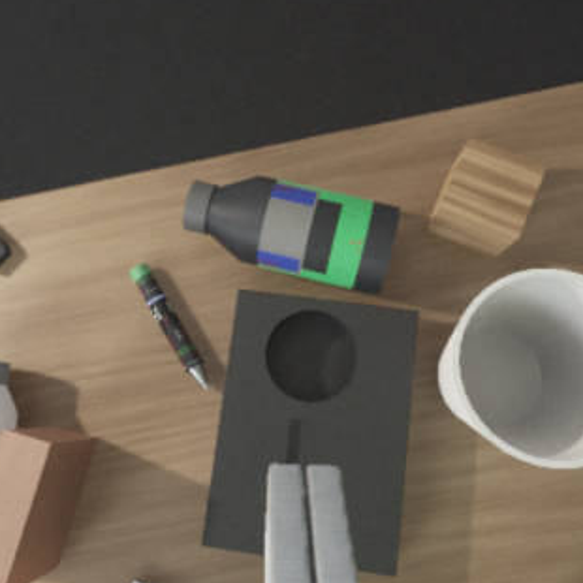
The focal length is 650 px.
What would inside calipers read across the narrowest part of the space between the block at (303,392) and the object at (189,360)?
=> 0.4 inches
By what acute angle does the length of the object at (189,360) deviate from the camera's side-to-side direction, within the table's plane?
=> 58°
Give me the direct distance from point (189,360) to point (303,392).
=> 2.7 inches
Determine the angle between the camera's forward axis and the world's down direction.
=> 11°
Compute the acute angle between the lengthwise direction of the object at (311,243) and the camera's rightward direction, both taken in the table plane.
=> 14°
